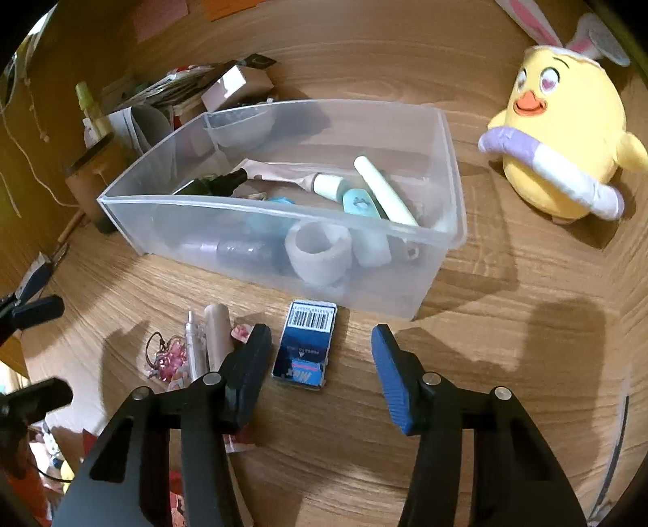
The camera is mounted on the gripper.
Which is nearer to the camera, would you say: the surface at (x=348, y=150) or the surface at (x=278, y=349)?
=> The surface at (x=278, y=349)
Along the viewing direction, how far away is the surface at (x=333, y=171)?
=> About 23.7 centimetres
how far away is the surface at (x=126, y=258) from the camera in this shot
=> About 21.0 centimetres
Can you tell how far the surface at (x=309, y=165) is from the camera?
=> About 24.8 centimetres
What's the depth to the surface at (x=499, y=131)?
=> About 14.5 centimetres
